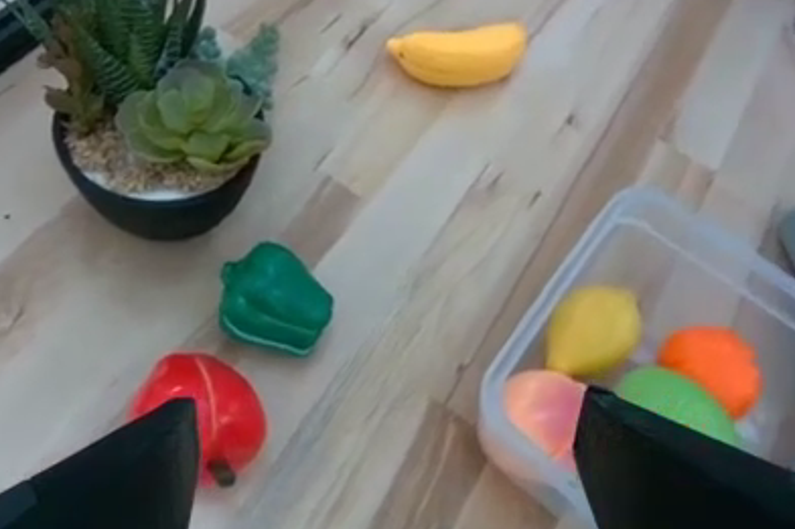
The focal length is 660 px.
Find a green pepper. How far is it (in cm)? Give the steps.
Pixel: (278, 305)
Edges: (224, 283), (331, 310)
Apparent span = sqrt((331 - 224)^2 + (310 - 283)^2) = 110 px
True span: about 5.3 cm
Depth = focal length * true span / apparent span = 660 * 5.3 / 110 = 31.8 cm
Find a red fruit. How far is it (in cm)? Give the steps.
Pixel: (191, 375)
Edges: (156, 367), (252, 457)
Apparent span = sqrt((252 - 156)^2 + (457 - 367)^2) = 132 px
True span: about 5.7 cm
Depth = focal length * true span / apparent span = 660 * 5.7 / 132 = 28.5 cm
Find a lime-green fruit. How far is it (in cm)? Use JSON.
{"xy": [656, 390], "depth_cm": 30.8}
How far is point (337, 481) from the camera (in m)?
0.315
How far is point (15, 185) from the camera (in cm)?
36.0
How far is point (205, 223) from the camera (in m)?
0.334
